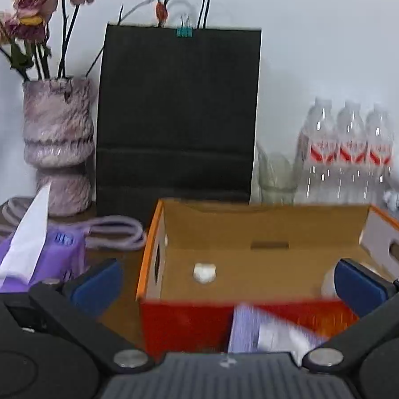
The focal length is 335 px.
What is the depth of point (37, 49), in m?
0.434
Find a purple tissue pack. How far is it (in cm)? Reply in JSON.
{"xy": [53, 254], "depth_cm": 28.8}
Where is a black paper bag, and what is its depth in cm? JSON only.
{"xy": [178, 117], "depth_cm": 51.1}
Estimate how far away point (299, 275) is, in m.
0.427
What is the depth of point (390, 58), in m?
0.613
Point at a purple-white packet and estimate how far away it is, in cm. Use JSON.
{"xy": [267, 333], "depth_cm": 20.8}
